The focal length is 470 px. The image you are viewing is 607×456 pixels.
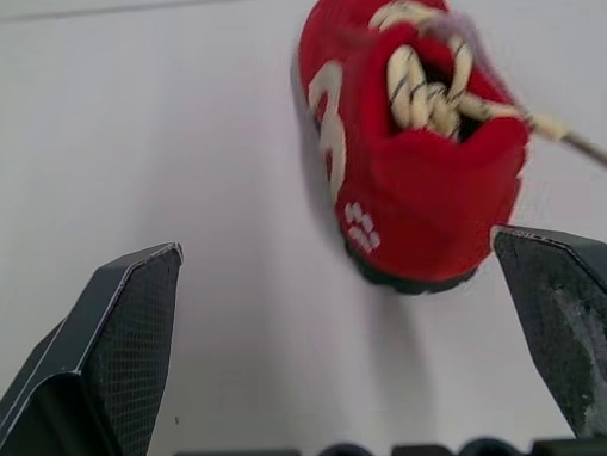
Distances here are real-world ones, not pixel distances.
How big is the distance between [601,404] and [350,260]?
4.21 inches

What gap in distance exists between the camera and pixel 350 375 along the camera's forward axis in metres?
0.15

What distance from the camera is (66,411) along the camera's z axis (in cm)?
5.9

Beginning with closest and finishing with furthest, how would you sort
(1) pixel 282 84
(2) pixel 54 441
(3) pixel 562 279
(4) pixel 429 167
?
1. (2) pixel 54 441
2. (3) pixel 562 279
3. (4) pixel 429 167
4. (1) pixel 282 84

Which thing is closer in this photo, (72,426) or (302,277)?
(72,426)

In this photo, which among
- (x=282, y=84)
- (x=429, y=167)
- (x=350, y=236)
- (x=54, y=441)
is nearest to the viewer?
(x=54, y=441)

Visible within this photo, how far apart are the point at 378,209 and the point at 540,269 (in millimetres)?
59

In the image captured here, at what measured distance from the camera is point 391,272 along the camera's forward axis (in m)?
0.15

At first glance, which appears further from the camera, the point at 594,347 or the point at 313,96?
the point at 313,96

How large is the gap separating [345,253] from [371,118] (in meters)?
0.06

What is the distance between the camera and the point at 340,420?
0.14 m

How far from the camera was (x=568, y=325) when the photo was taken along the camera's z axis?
0.251ft

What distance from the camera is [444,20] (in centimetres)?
14.6

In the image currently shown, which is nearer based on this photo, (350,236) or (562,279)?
(562,279)

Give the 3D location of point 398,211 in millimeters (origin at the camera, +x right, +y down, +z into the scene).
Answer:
(27, -5, 134)

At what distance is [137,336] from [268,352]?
0.08 metres

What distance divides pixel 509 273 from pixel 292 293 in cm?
8.1

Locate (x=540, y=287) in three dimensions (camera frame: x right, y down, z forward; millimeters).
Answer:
(43, 11, 85)

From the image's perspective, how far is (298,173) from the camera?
0.19 m

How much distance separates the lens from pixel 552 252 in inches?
3.20

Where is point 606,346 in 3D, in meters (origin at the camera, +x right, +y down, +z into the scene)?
(0.044, 0.017, 0.067)

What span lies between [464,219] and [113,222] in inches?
4.96

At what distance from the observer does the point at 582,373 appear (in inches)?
2.86
